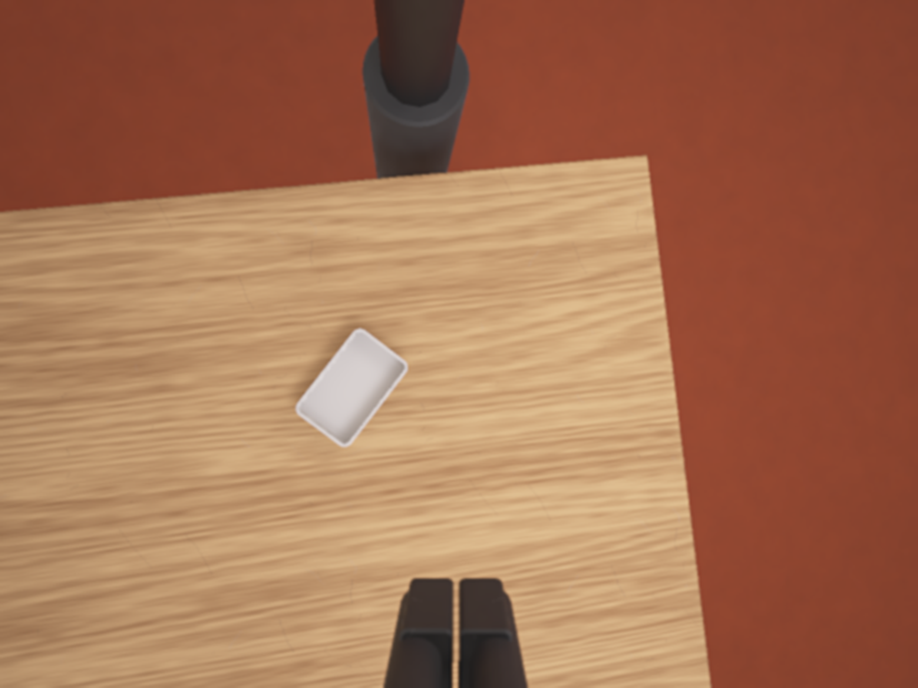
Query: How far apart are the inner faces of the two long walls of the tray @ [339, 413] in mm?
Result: 51
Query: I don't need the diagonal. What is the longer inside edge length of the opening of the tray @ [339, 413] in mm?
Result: 83
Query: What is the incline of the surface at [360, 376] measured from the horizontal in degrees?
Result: 0
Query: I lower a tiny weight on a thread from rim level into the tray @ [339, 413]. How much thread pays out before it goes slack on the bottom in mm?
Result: 13
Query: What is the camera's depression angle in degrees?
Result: 84
